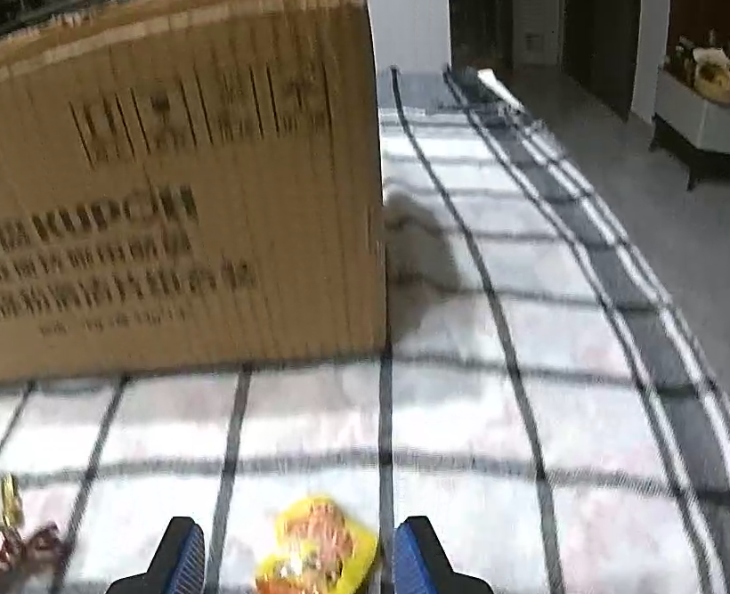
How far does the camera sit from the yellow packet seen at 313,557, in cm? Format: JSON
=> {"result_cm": 15.2}
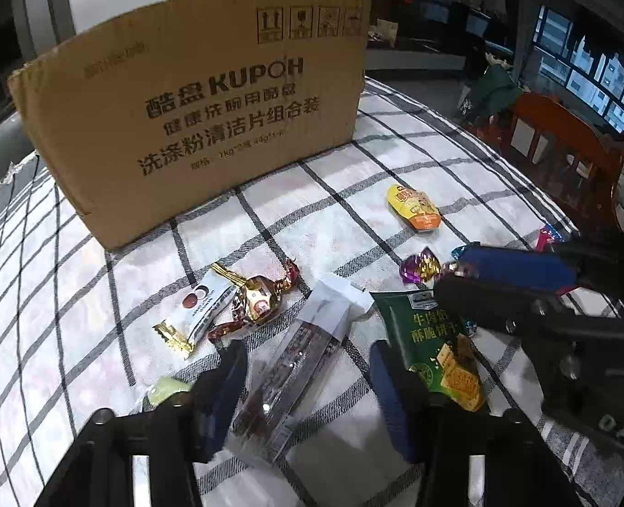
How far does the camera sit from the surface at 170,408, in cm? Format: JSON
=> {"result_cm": 6.5}
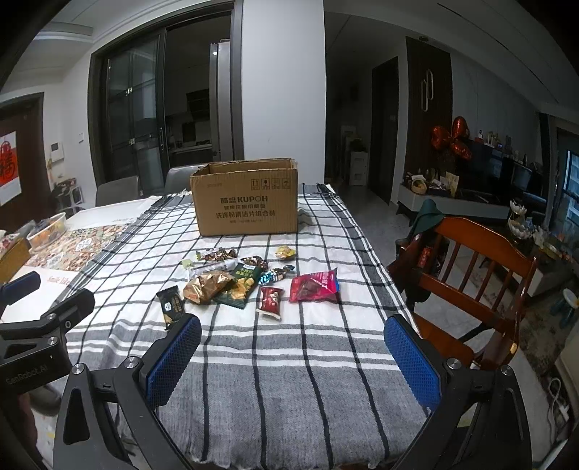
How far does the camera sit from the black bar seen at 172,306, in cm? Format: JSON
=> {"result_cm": 29.8}
